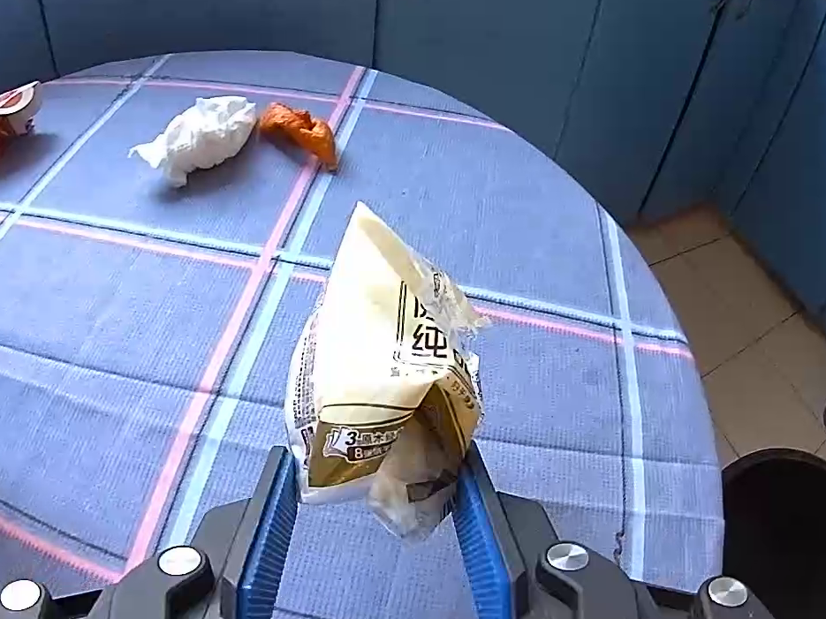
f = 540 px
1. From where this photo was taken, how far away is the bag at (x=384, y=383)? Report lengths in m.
0.103
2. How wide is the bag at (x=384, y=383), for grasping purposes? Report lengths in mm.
43
